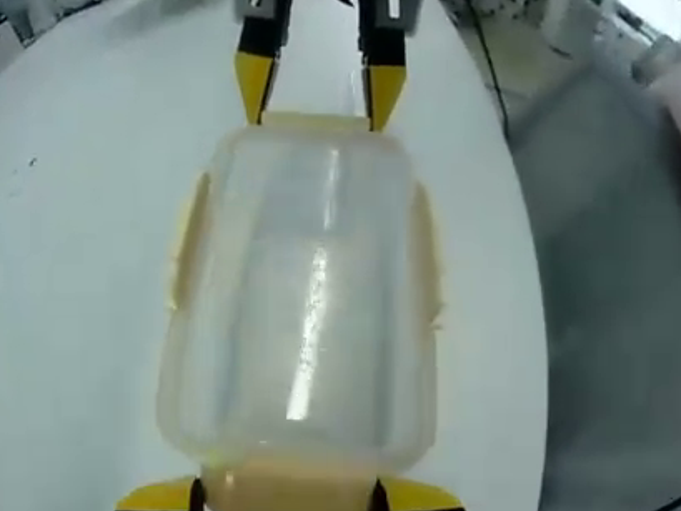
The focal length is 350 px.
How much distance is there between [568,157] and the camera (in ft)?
1.101

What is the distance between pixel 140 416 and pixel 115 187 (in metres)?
0.230

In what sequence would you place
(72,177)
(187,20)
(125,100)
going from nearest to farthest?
(72,177), (125,100), (187,20)

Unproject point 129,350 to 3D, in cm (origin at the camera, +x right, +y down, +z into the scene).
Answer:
(-15.6, 6.7, 22.1)

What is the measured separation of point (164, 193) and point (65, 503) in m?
0.284

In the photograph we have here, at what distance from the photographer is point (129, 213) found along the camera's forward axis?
285 millimetres

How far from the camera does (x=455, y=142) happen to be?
361mm

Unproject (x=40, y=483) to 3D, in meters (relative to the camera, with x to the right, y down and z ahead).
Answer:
(-0.229, 0.170, 0.155)

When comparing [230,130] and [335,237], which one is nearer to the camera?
[335,237]

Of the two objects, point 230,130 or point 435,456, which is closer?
point 435,456

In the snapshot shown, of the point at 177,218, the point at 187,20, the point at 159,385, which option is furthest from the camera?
the point at 187,20

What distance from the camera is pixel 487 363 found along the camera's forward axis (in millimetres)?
241

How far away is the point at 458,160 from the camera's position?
0.346m

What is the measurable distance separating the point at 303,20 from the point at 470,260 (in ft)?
1.649

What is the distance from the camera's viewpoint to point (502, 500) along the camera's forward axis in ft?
0.625

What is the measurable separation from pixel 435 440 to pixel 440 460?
0.015 metres

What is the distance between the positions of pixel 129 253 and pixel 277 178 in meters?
0.143

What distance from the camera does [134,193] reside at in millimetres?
297

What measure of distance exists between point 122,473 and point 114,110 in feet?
1.414

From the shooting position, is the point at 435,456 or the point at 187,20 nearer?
the point at 435,456

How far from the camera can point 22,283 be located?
0.787 ft

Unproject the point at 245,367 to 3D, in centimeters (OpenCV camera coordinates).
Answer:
(-5.4, 6.4, 19.2)

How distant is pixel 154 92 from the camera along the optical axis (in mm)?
391
